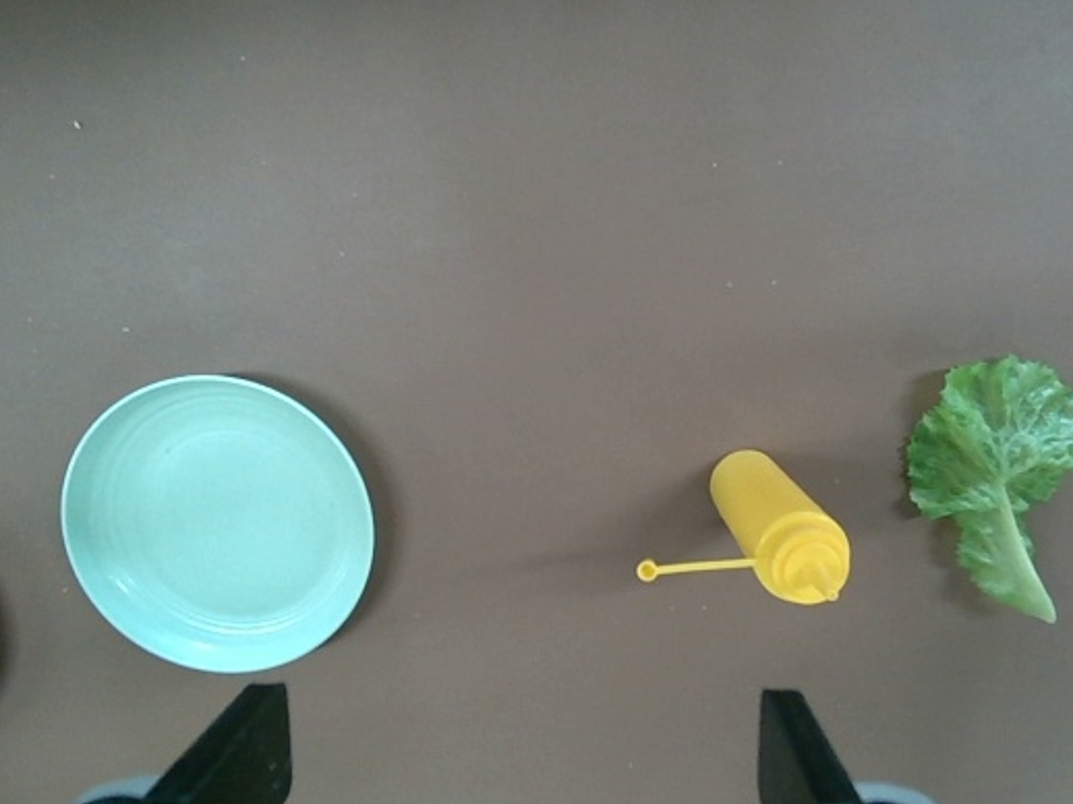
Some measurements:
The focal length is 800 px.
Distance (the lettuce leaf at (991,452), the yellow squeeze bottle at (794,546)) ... 20.3 centimeters
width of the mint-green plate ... 19.7 centimeters
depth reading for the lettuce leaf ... 50.8 centimeters
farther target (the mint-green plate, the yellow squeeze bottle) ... The mint-green plate
